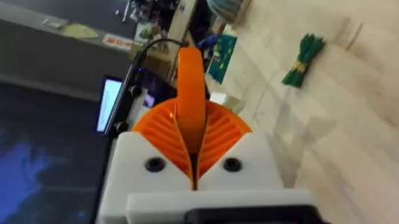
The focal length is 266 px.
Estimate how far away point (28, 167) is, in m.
2.53
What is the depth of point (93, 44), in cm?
335.9
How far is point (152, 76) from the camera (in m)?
1.24
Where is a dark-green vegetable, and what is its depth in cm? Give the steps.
Position in the image: (303, 57)
Endpoints: (291, 85), (315, 36)
Size in pixels = √((315 - 291)² + (85 - 36)²) = 55 px
True size ≈ 9.3 cm
Distance = focal length × true size / size in pixels = 266 × 9.3 / 55 = 45.0 cm
